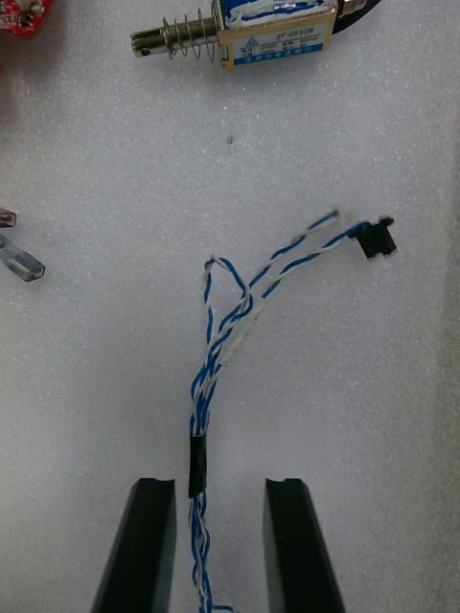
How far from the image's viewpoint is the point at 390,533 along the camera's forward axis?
12.3cm

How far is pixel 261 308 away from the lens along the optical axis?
116mm

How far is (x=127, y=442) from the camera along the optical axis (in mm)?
120

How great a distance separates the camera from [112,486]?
12.2cm

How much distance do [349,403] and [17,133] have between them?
0.427ft

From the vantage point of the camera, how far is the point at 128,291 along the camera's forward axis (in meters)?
0.116

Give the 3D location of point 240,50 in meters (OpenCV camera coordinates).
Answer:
(0.005, -0.069, 0.100)

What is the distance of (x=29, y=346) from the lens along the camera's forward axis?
0.386 feet

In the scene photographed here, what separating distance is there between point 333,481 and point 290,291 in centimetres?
6.3

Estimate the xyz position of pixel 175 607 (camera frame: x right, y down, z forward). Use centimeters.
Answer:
(-1.5, 10.1, 12.5)

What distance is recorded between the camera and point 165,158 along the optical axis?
0.111 metres

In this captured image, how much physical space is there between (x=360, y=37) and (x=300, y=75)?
20mm

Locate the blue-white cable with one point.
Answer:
[196,460]

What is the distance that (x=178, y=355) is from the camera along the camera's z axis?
0.118 m

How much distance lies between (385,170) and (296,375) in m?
0.067
